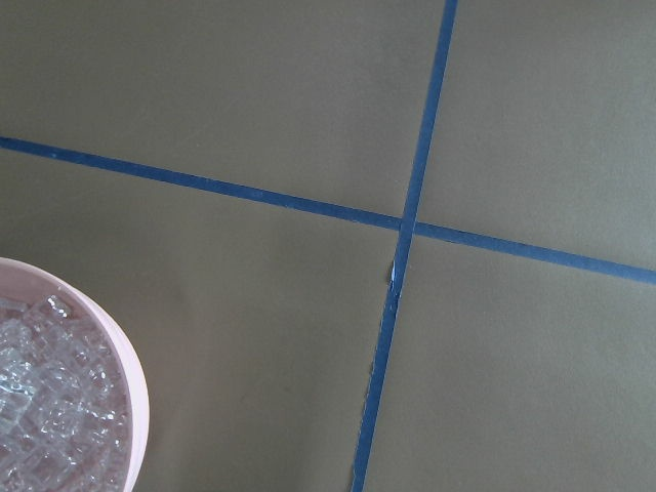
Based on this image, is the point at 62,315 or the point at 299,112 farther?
the point at 299,112

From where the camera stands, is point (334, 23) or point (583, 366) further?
point (334, 23)

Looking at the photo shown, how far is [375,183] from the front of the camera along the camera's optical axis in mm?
374

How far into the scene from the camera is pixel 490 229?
367mm

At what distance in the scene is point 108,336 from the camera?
10.38 inches

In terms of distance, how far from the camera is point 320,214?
0.371 metres

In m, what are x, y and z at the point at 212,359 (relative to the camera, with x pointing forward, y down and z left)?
(0.354, 0.086, 0.087)

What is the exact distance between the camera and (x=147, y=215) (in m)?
0.373

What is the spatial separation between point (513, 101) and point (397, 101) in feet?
0.307

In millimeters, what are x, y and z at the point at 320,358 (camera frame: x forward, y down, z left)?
(353, 85, 7)

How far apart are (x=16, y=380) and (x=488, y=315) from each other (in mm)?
325

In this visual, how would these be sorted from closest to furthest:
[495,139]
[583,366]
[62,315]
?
[62,315]
[583,366]
[495,139]

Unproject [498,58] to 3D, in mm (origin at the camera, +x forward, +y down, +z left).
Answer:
(390, -153, -139)

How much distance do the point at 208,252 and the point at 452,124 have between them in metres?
0.219

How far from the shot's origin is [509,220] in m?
0.368

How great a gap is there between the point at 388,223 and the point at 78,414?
252 millimetres

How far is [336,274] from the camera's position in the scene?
0.363 metres

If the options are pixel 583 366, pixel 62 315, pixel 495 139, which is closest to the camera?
pixel 62 315

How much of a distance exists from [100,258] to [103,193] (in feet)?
0.173

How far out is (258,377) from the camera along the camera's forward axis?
351 mm

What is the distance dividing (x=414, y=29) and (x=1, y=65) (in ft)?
1.146

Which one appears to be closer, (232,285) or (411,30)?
(232,285)

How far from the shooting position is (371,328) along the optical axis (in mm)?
356
